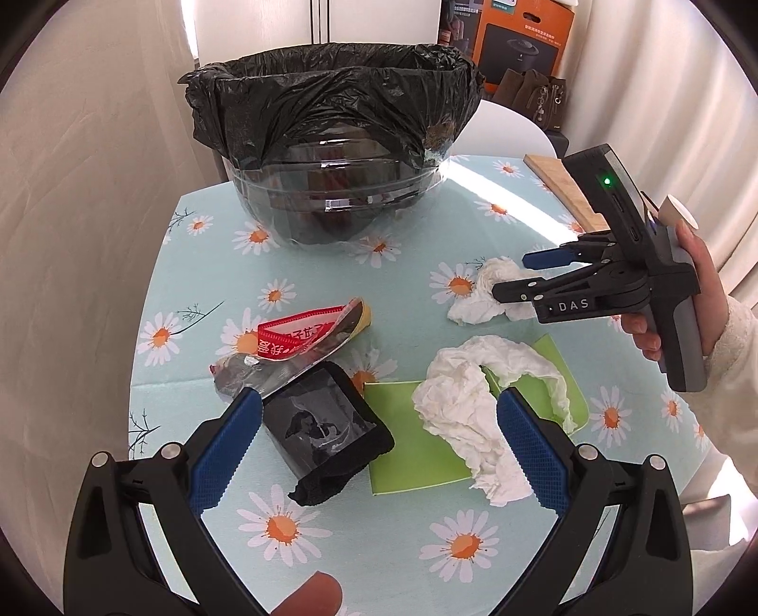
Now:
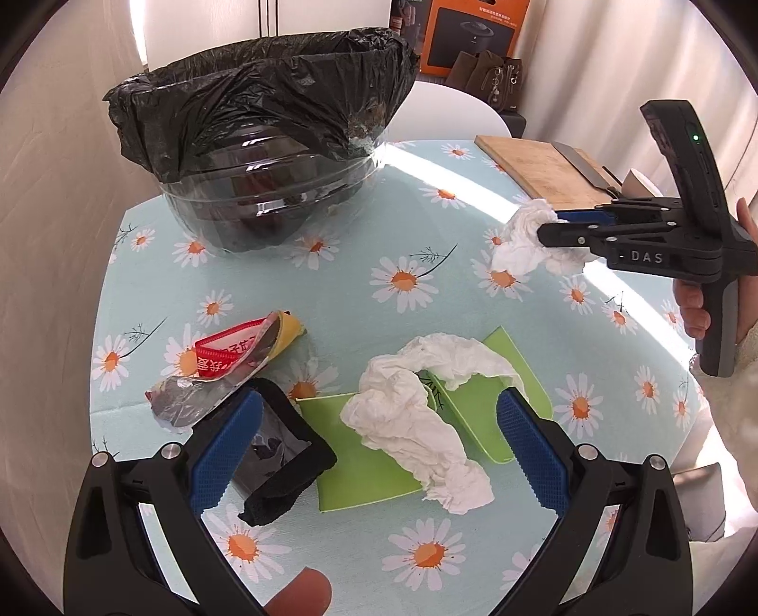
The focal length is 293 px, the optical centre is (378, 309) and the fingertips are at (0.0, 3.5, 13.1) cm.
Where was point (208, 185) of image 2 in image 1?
[286, 176]
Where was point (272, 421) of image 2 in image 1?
[338, 403]
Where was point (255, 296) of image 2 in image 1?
[318, 287]
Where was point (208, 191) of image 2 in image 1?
[285, 181]
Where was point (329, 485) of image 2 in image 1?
[380, 470]
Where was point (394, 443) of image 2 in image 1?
[455, 428]
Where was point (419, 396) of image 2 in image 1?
[483, 385]
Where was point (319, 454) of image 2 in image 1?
[380, 436]
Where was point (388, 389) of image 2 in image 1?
[457, 375]
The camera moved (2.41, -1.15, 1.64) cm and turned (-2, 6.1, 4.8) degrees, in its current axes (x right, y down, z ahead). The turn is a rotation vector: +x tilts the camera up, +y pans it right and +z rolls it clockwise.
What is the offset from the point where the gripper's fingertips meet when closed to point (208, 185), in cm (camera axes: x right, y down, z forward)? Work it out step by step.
Match in image 1: (286, 176)
Lens distortion: too large to triangulate
Depth by eye ≈ 16.6 cm
Right of the camera ≈ -11.9 cm
Down from the camera ≈ -8.6 cm
From the fingertips = (right, down, depth) - fingertips = (-11.9, -8.6, 16.6) - (0.0, 3.5, 13.1) = (-11.9, -12.1, 3.5) cm
Between the fingers? no
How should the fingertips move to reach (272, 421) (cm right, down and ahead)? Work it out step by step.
Match in image 1: (338, 403)
Lens distortion: too large to triangulate
Depth by eye ≈ 14.7 cm
Right of the camera ≈ -5.9 cm
Down from the camera ≈ 6.3 cm
From the fingertips = (right, down, depth) - fingertips = (-5.9, 6.3, 14.7) - (0.0, 3.5, 13.1) = (-5.9, 2.8, 1.6) cm
Between the fingers? no
